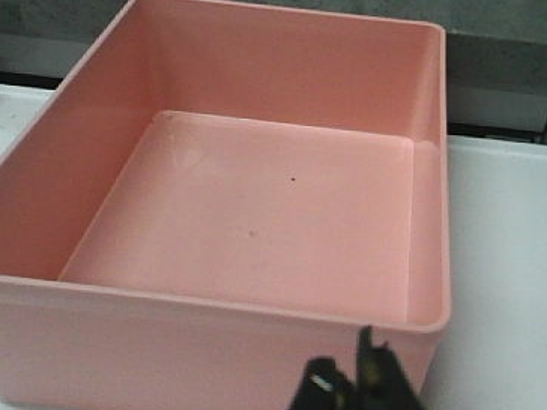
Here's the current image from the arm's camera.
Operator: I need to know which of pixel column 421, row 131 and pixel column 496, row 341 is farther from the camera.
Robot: Pixel column 421, row 131 is the more distant one.
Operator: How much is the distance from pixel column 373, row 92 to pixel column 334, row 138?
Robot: 50 mm
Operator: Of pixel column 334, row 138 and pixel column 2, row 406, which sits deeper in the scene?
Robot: That would be pixel column 334, row 138.
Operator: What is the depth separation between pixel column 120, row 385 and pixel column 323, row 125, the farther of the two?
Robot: My estimate is 244 mm.
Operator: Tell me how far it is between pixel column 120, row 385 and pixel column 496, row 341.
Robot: Close to 222 mm.
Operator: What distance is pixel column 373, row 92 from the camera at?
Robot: 595 mm, roughly.
